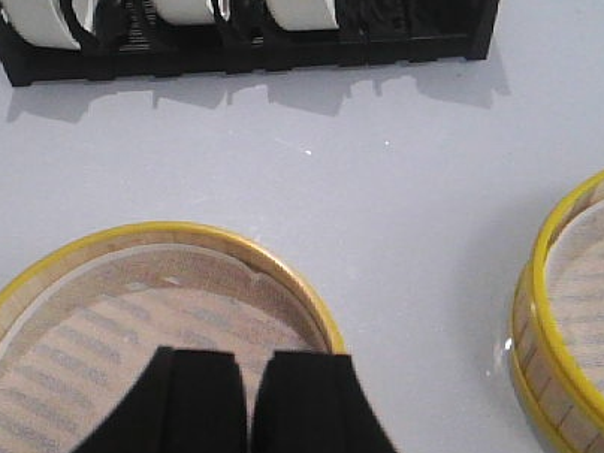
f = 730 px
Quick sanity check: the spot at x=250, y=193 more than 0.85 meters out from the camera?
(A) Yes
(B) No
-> B
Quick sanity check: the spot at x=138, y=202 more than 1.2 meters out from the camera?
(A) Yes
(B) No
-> B
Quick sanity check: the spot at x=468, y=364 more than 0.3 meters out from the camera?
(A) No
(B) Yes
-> B
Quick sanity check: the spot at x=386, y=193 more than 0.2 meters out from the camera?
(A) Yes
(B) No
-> A
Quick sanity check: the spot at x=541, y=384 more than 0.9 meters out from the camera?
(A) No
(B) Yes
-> A
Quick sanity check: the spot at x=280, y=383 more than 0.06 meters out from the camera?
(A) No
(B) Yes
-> B
